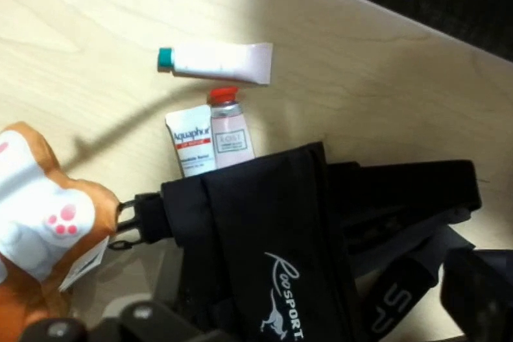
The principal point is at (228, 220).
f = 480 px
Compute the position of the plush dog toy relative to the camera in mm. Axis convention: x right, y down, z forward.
(-110, 14, 261)

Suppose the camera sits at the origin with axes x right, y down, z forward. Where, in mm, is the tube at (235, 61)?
(4, -96, 288)

